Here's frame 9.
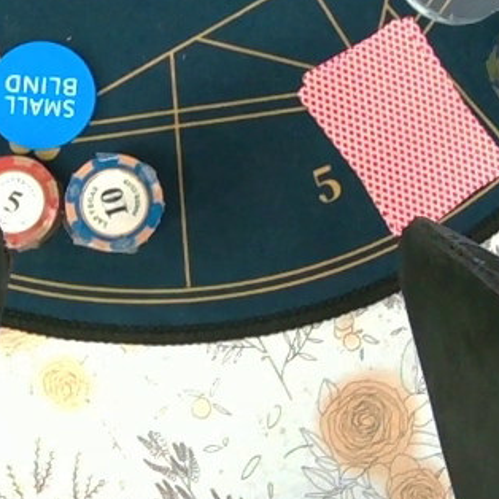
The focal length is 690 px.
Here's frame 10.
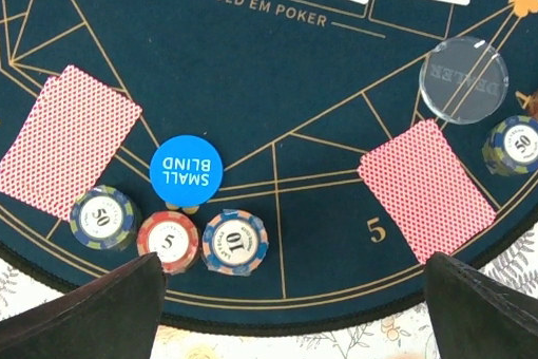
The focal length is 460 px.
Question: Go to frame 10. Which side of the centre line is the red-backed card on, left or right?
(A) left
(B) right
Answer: B

